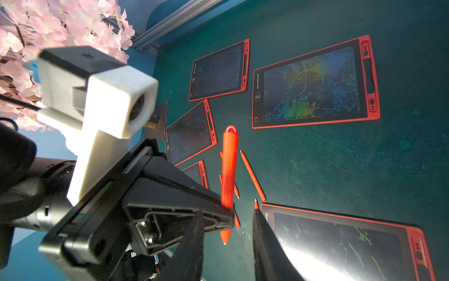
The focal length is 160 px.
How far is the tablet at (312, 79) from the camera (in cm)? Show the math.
Real size: about 14.3 cm
Edge pixels: (310, 53), (316, 123)
Size in the image = sqrt((316 - 310)^2 + (123 - 53)^2) = 70 px
Depth = focal length * real size / size in the image = 160 * 14.3 / 70 = 32.7 cm
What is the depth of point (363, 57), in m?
0.278
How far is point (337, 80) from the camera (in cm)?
29.4
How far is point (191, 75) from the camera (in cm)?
56.2
